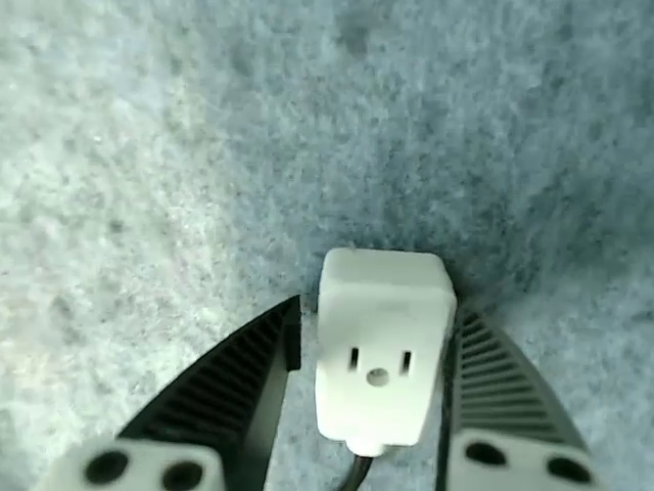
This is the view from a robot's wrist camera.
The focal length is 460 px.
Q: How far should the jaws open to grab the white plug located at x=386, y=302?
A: 2.8 cm
